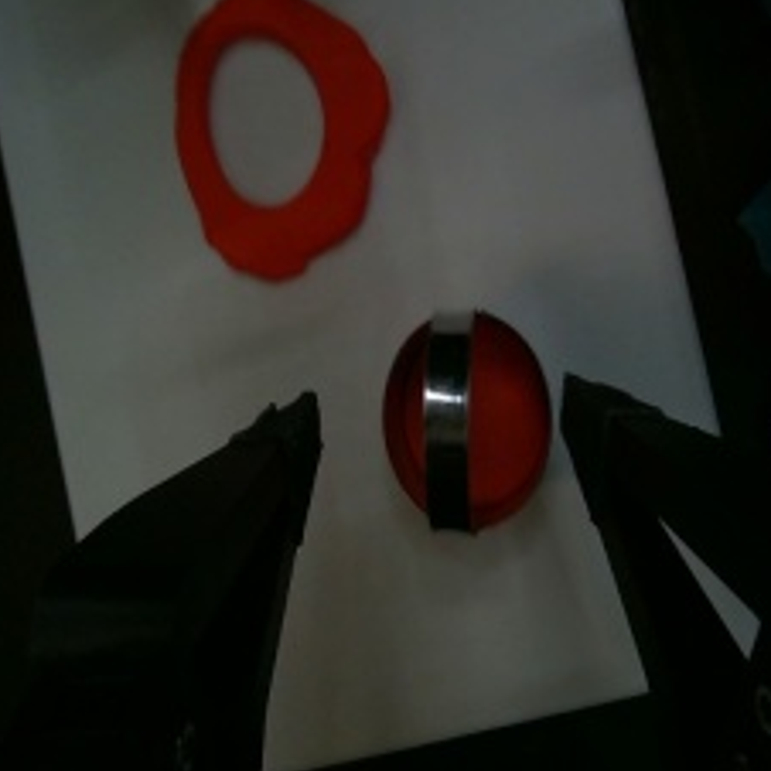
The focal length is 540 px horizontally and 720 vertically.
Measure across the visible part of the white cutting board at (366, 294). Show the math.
Actual size ≈ 26.8 cm
Edge pixels: (46, 359), (668, 234)
Size in pixels = √((668 - 46)² + (359 - 234)²) = 634 px
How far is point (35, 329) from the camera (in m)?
0.248
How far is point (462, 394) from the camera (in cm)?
14.7
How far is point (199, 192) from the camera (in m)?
0.223
